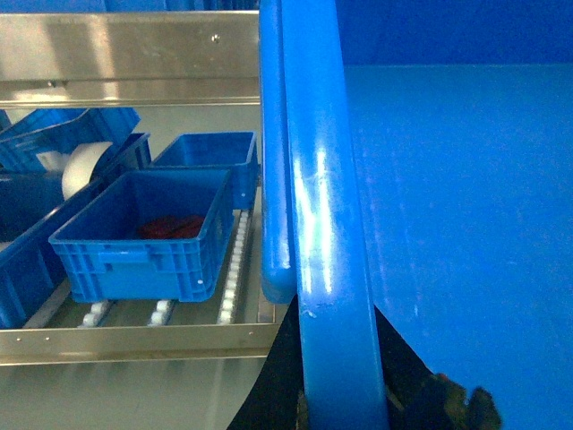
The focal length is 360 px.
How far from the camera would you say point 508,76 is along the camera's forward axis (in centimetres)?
29.5

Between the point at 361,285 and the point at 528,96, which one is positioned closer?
the point at 361,285

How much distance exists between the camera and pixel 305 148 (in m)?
0.086

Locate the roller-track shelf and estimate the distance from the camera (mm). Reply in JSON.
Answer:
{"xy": [228, 270], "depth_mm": 977}

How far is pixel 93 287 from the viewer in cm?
80.8

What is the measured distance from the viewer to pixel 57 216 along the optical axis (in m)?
0.846

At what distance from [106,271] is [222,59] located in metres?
0.570

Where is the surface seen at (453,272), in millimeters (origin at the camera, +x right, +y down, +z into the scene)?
(104, 32, 237)

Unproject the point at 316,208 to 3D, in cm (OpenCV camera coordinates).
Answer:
(0.5, -0.4, 8.8)

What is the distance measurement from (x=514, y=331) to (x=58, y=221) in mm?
926

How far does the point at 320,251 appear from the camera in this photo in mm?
83

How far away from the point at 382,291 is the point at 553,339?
112 mm

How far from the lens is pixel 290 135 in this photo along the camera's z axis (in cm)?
9.4

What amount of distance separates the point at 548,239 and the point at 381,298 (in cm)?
13.1

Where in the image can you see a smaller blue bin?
(144,236)

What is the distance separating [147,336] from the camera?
0.757m

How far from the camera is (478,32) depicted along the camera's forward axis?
0.289 m

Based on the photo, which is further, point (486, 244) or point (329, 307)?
point (486, 244)

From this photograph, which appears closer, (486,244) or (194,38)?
(486,244)
